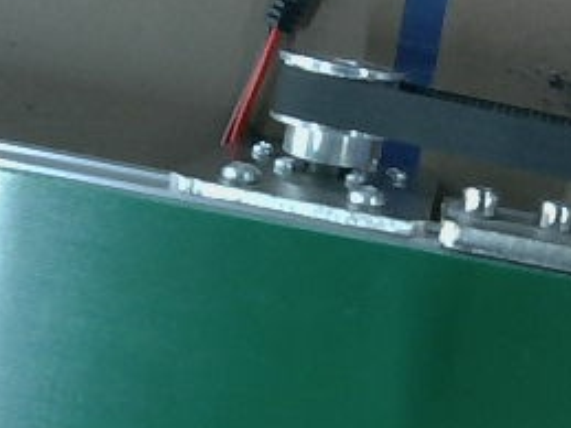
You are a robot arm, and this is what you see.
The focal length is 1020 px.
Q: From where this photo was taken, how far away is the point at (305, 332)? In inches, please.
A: About 7.6 in.
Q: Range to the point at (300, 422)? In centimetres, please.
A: Roughly 19.7 cm from the viewpoint.
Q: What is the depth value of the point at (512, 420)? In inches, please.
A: Approximately 7.5 in.
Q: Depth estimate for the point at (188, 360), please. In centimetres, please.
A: About 19.8 cm.
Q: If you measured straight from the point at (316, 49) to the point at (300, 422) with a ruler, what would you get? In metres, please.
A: Estimated: 0.099 m.
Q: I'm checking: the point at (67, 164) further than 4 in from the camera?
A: Yes
